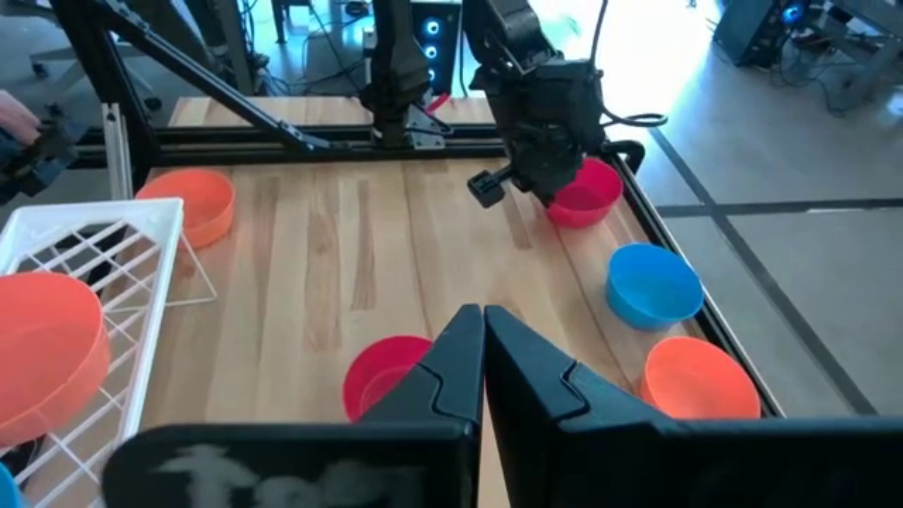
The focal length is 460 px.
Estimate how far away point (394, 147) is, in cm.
73.6
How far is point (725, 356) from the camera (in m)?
0.508
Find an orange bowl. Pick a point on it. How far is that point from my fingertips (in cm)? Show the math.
Where the fingertips would meet: pixel (494, 330), depth ≈ 10.9 cm
Orange bowl: pixel (54, 346), depth ≈ 31.5 cm
Forward = object depth - fingertip depth = 31.5 - 10.9 = 20.6 cm
Right of the fingertips ≈ -28.4 cm
Down from the fingertips ≈ 4.7 cm
Distance = sqrt(forward^2 + right^2 + down^2) = sqrt(20.6^2 + (-28.4)^2 + 4.7^2) = 35.4 cm
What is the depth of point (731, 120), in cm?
271.5
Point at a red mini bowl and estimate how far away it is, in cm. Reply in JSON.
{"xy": [584, 202], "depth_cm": 71.3}
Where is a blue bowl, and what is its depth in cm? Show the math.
Location: (653, 287)
Opposite edges: (605, 286), (701, 286)
Span in pixels = 701 - 605 = 96 px
Physical span ≈ 12.0 cm
Depth = focal length * physical span / span in pixels = 460 * 12.0 / 96 = 57.5 cm
